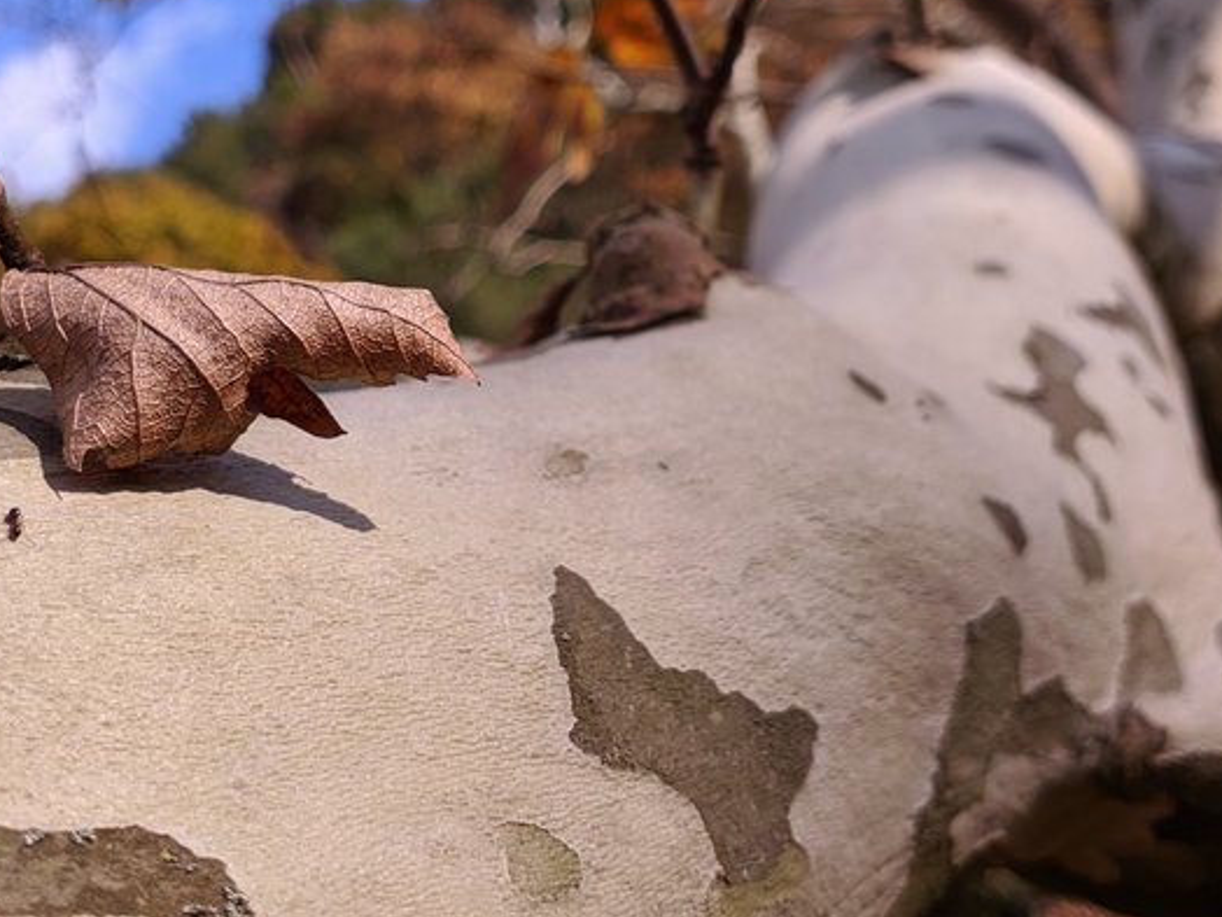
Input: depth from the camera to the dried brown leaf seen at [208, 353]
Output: 16.2 cm
